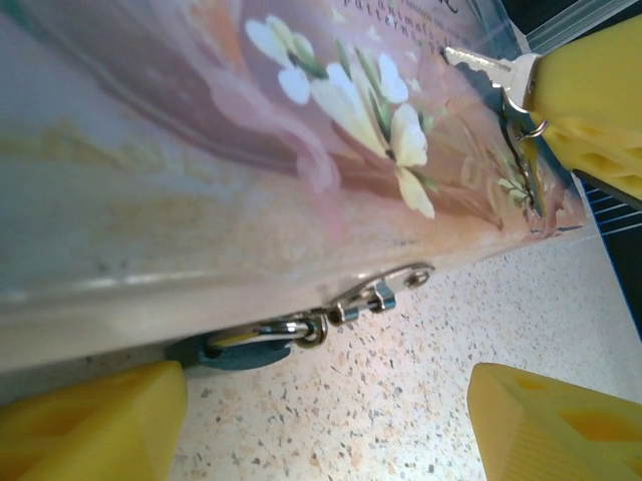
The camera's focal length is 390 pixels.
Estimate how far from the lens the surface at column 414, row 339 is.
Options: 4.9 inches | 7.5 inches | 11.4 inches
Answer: 7.5 inches
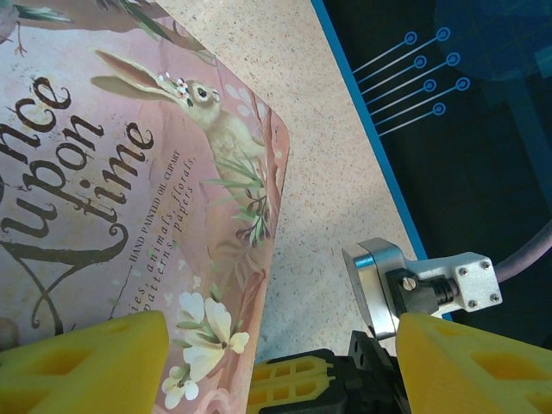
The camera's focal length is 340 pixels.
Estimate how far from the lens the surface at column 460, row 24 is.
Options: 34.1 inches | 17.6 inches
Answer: 17.6 inches
